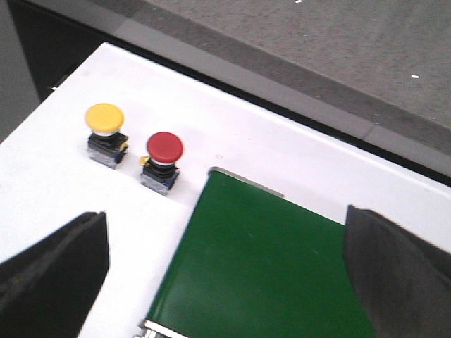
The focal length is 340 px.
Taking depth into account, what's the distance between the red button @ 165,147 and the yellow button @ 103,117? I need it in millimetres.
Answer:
About 70 millimetres
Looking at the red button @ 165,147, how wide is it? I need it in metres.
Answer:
About 0.036 metres
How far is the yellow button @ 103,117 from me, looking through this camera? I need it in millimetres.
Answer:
About 357 millimetres
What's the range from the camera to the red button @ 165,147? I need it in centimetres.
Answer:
About 35.3 centimetres
